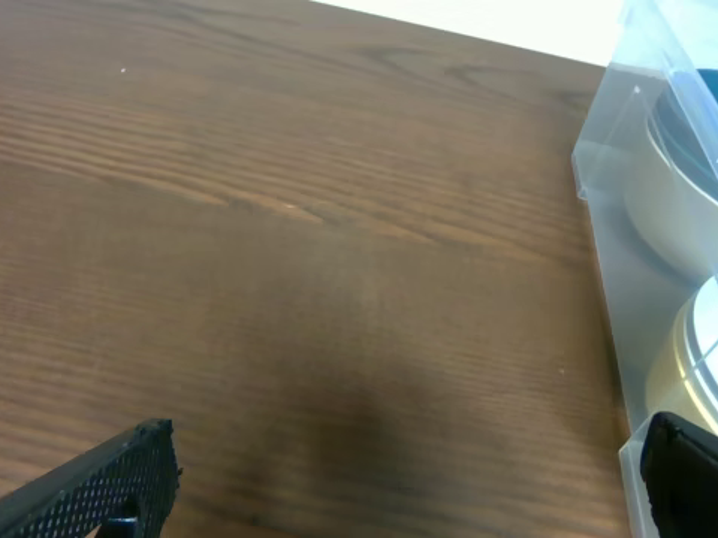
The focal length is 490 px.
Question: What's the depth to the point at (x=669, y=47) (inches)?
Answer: 10 in

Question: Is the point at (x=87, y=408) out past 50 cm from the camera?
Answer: nope

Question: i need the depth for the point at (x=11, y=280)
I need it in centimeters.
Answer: 26 cm

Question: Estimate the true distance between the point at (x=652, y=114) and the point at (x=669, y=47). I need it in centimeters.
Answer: 3 cm

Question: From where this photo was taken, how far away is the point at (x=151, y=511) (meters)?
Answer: 0.09 m

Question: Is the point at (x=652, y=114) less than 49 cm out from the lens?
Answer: yep

